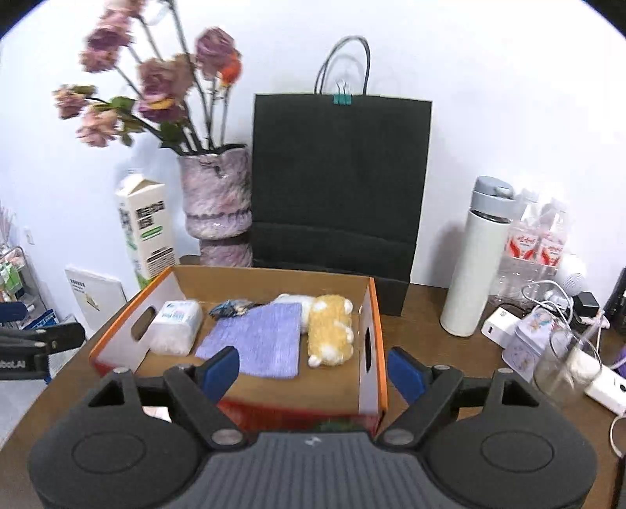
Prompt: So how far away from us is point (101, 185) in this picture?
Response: 64 cm

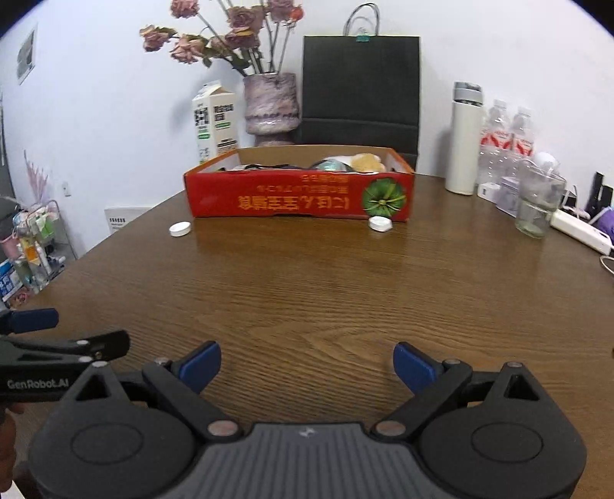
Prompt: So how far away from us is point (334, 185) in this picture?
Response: 36 cm

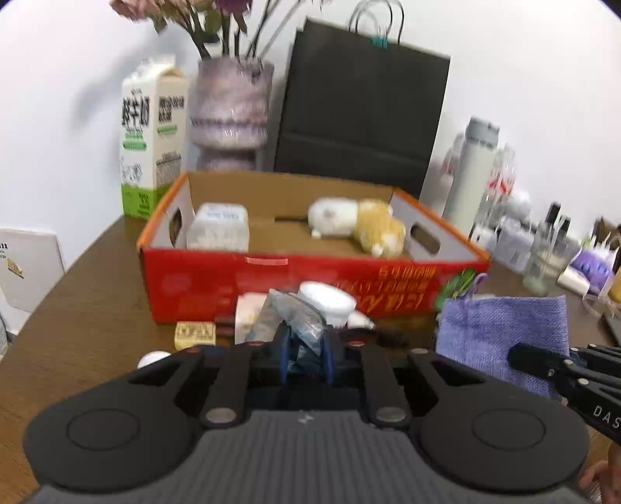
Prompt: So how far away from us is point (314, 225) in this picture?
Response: 39 cm

